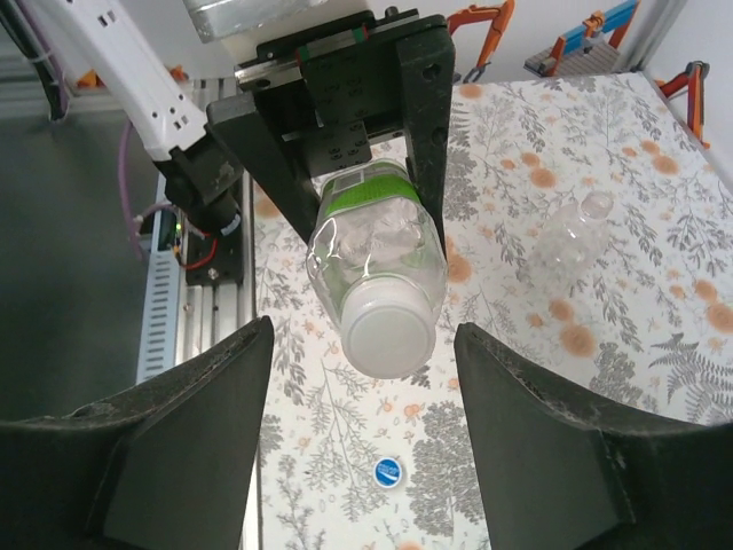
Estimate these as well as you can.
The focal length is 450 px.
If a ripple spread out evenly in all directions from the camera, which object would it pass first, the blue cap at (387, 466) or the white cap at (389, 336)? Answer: The white cap.
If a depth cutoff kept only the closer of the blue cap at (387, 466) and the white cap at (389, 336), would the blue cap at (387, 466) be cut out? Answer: Yes.
